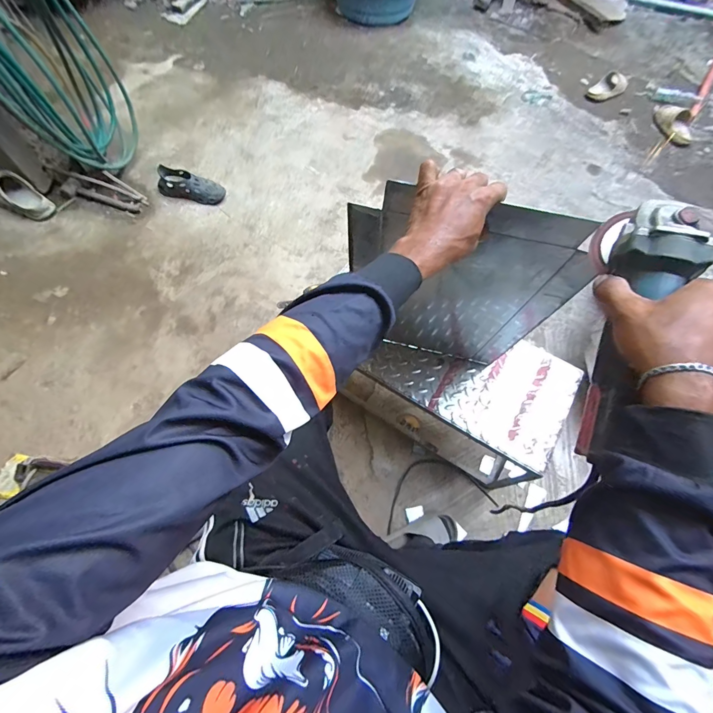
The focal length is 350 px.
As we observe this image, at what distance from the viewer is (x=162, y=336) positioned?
3.979 feet

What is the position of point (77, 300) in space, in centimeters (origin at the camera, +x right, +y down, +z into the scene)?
(-96.6, -19.5, 121.1)

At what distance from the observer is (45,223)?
1330mm

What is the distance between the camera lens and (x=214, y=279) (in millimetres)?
1316

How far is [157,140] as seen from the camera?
1697 mm

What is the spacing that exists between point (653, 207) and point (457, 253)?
0.616ft

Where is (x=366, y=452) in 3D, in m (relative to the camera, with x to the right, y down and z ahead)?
(0.030, 0.294, 1.068)

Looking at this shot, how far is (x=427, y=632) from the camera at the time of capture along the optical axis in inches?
15.84

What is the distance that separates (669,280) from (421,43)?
2.584 meters

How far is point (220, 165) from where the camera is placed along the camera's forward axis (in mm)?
1639

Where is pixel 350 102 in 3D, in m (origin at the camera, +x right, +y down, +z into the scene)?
(-0.033, -1.353, 1.864)

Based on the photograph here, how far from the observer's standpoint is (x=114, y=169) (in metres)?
1.488

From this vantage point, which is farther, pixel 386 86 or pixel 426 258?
pixel 386 86

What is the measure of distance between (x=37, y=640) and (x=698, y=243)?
0.513m

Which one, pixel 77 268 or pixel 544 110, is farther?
pixel 544 110

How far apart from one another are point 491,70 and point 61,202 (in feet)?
7.560

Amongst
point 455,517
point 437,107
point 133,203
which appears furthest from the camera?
point 437,107

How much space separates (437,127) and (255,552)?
2016 mm

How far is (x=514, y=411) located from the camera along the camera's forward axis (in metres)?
0.824

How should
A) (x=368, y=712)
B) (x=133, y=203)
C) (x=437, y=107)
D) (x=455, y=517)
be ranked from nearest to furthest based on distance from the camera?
(x=368, y=712), (x=455, y=517), (x=133, y=203), (x=437, y=107)

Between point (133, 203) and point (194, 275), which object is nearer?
point (194, 275)

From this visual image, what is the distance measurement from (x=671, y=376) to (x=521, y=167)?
1772 millimetres

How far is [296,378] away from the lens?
11.73 inches
